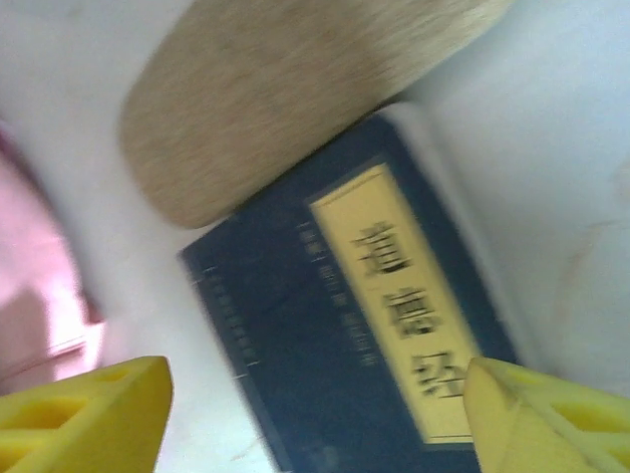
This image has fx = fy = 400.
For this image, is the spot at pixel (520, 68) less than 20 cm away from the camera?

yes

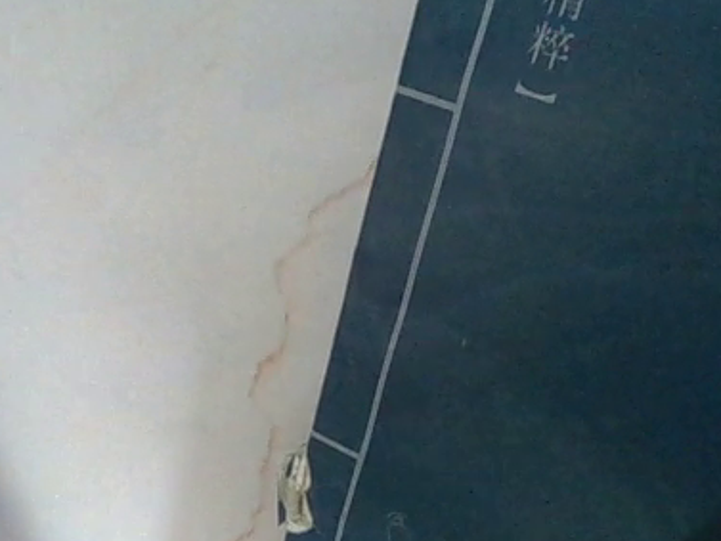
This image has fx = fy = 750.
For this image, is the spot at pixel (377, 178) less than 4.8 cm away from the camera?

no

